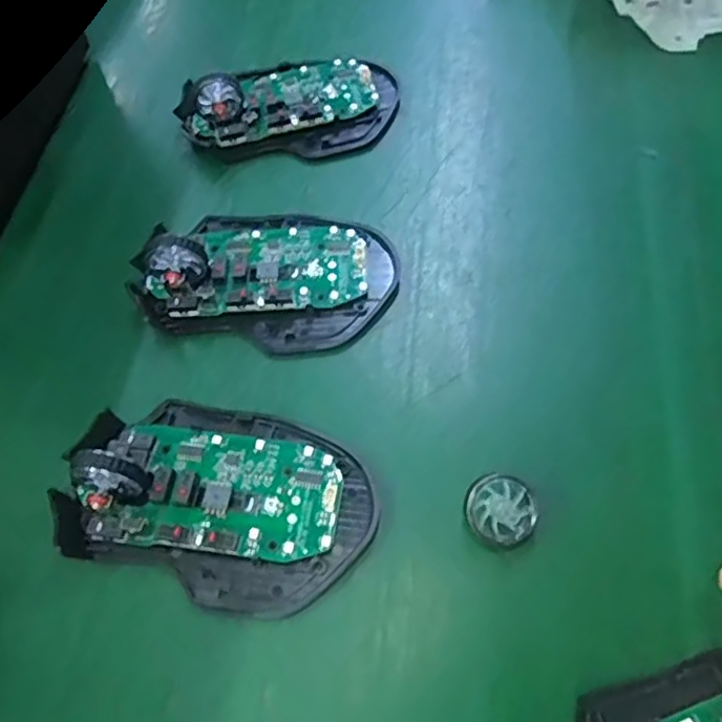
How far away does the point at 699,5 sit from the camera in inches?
14.87

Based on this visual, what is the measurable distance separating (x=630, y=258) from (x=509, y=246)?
2.18 inches

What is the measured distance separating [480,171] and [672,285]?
0.357 feet

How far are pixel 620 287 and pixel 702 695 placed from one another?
0.164 m

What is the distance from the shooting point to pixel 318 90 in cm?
36.2

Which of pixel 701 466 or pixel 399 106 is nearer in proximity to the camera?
pixel 701 466

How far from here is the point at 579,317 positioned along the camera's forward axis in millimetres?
288

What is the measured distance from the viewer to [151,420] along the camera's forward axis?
0.271 meters

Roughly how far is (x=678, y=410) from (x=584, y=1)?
0.860ft

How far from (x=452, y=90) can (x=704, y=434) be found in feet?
0.754

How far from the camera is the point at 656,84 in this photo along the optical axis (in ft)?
1.192

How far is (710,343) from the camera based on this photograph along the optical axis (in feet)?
0.917

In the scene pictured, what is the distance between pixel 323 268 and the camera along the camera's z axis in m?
0.299

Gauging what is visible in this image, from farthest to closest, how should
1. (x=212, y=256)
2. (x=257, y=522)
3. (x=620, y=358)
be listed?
(x=212, y=256) → (x=620, y=358) → (x=257, y=522)

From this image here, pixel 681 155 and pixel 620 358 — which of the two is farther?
pixel 681 155

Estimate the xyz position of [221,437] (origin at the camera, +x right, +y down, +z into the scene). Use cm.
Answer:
(-5.4, 3.0, 25.8)

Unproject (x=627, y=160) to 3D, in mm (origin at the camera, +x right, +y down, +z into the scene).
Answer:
(136, -103, 337)

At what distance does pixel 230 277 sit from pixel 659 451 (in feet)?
0.630

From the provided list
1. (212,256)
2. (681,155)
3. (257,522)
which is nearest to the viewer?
(257,522)

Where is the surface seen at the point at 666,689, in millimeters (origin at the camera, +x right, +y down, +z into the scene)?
(98, 105, 211)

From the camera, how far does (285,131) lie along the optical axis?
0.350 metres

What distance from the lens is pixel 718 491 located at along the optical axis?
0.246m

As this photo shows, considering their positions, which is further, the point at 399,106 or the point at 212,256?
the point at 399,106
